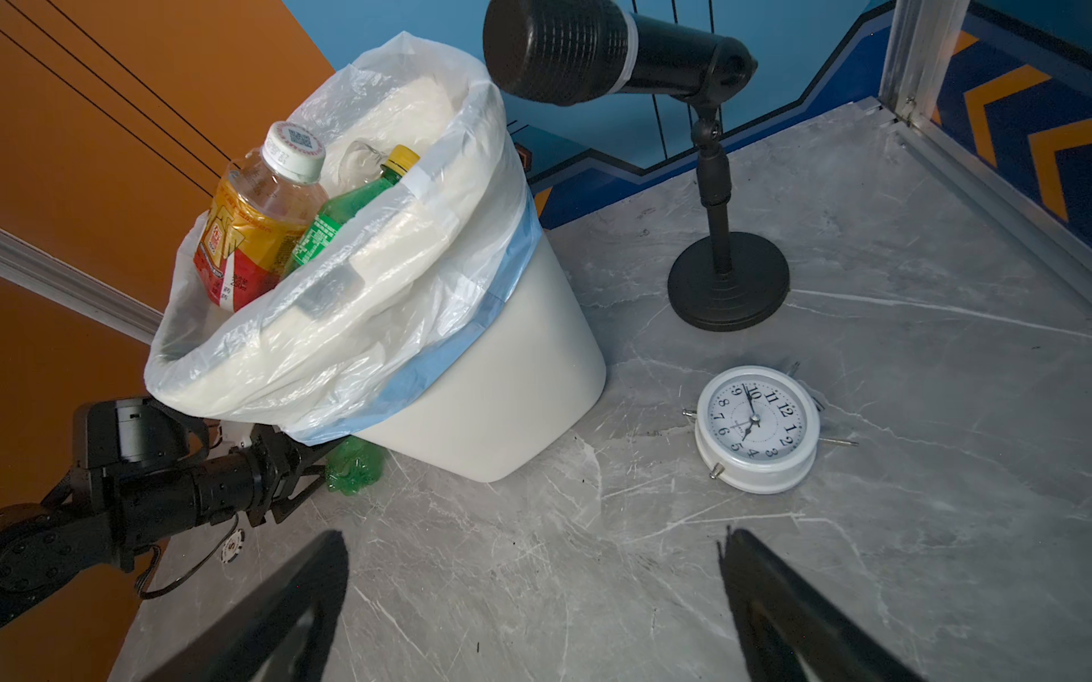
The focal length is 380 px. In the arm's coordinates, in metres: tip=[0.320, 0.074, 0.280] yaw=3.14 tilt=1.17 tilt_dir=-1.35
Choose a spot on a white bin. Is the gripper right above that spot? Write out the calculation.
White bin: pixel (525, 382)
Going straight down, the gripper lands at: (691, 608)
Error right in the picture ≈ -0.073 m
Error up in the picture ≈ 0.133 m
Picture right, in the arm's axes = (cos(yaw), sin(yaw)) = (cos(3.14), sin(3.14)) = (-1.000, 0.002)
Picture up, in the arm's axes = (-sin(yaw), cos(yaw)) = (-0.002, -1.000)
Move = error right × picture right + error up × picture up = -0.073 × (-1.000, 0.002) + 0.133 × (-0.002, -1.000) = (0.073, -0.133) m
Target = tip + move = (0.320, 0.074) + (0.073, -0.133) = (0.393, -0.059) m
Distance to move = √(0.073² + (-0.133)²) = 0.152 m
Lined up (within 0.02 m)? 0.152 ≥ 0.02, so no
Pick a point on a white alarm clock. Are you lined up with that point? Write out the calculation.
White alarm clock: pixel (756, 432)
Going straight down, the gripper lands at: (691, 608)
Error right in the picture ≈ 0.078 m
Error up in the picture ≈ 0.100 m
Picture right, in the arm's axes = (cos(yaw), sin(yaw)) = (cos(3.14), sin(3.14)) = (-1.000, 0.002)
Picture up, in the arm's axes = (-sin(yaw), cos(yaw)) = (-0.002, -1.000)
Move = error right × picture right + error up × picture up = 0.078 × (-1.000, 0.002) + 0.100 × (-0.002, -1.000) = (-0.078, -0.100) m
Target = tip + move = (0.320, 0.074) + (-0.078, -0.100) = (0.242, -0.026) m
Distance to move = √((-0.078)² + (-0.100)²) = 0.127 m
Lined up (within 0.02 m)? 0.127 ≥ 0.02, so no
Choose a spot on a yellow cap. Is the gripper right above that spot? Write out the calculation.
Yellow cap: pixel (400, 152)
Going straight down, the gripper lands at: (691, 608)
Error right in the picture ≈ -0.115 m
Error up in the picture ≈ 0.269 m
Picture right, in the arm's axes = (cos(yaw), sin(yaw)) = (cos(3.14), sin(3.14)) = (-1.000, 0.002)
Picture up, in the arm's axes = (-sin(yaw), cos(yaw)) = (-0.002, -1.000)
Move = error right × picture right + error up × picture up = -0.115 × (-1.000, 0.002) + 0.269 × (-0.002, -1.000) = (0.114, -0.269) m
Target = tip + move = (0.320, 0.074) + (0.114, -0.269) = (0.434, -0.195) m
Distance to move = √(0.114² + (-0.269)²) = 0.292 m
Lined up (within 0.02 m)? 0.292 ≥ 0.02, so no
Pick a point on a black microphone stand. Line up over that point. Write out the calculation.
Black microphone stand: pixel (729, 273)
Going straight down, the gripper lands at: (691, 608)
Error right in the picture ≈ 0.105 m
Error up in the picture ≈ 0.259 m
Picture right, in the arm's axes = (cos(yaw), sin(yaw)) = (cos(3.14), sin(3.14)) = (-1.000, 0.002)
Picture up, in the arm's axes = (-sin(yaw), cos(yaw)) = (-0.002, -1.000)
Move = error right × picture right + error up × picture up = 0.105 × (-1.000, 0.002) + 0.259 × (-0.002, -1.000) = (-0.106, -0.259) m
Target = tip + move = (0.320, 0.074) + (-0.106, -0.259) = (0.214, -0.185) m
Distance to move = √((-0.106)² + (-0.259)²) = 0.280 m
Already lined up (within 0.02 m)? 0.280 ≥ 0.02, so no
